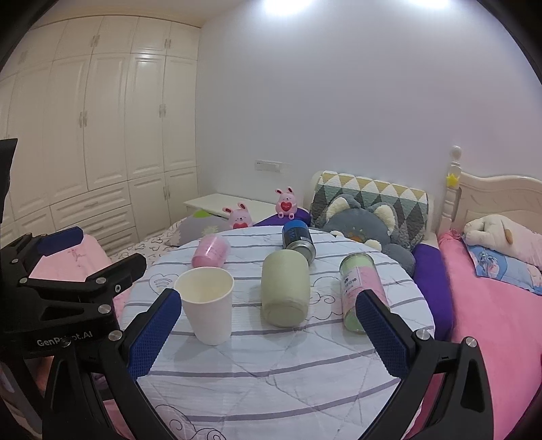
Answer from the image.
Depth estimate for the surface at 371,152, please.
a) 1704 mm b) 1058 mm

b)

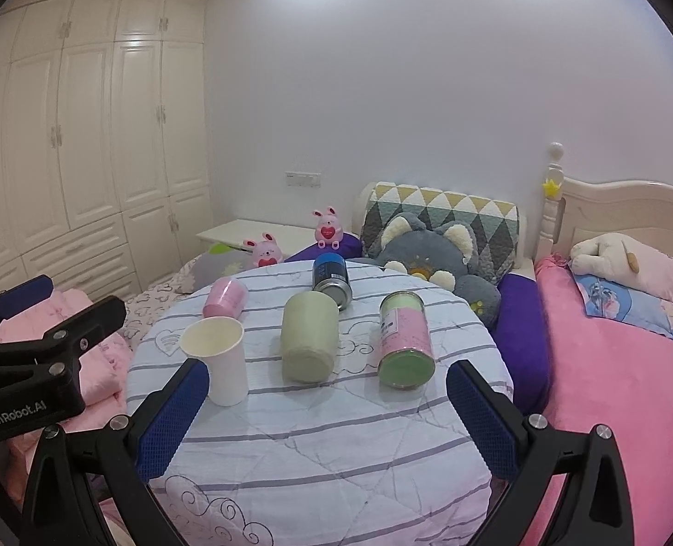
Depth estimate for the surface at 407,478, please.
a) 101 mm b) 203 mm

b)

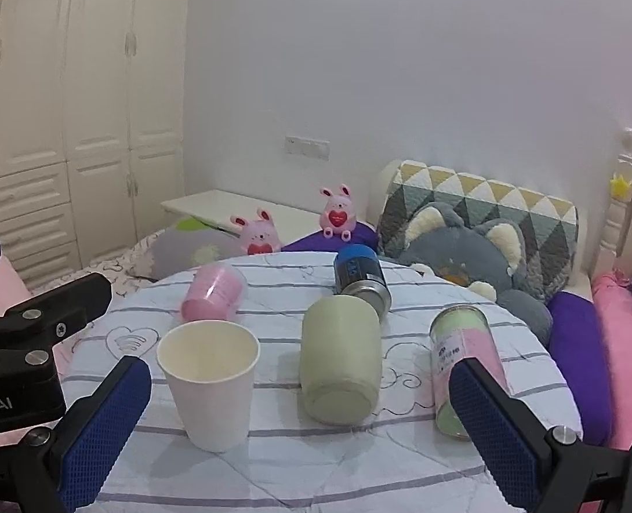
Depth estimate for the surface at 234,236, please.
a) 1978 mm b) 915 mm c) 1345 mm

c)

